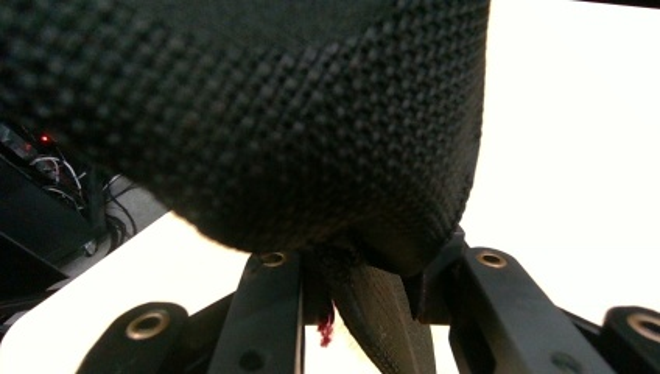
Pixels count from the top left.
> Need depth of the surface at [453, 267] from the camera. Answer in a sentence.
It's about 7.9 cm away.
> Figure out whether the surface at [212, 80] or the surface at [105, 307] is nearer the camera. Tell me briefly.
The surface at [212, 80], I think.
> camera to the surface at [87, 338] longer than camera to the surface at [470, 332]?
yes
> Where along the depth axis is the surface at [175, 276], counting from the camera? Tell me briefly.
Roughly 36.6 cm.
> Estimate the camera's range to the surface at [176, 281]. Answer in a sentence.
It's about 36.0 cm away.
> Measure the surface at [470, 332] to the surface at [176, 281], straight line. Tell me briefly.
Around 35.4 cm.
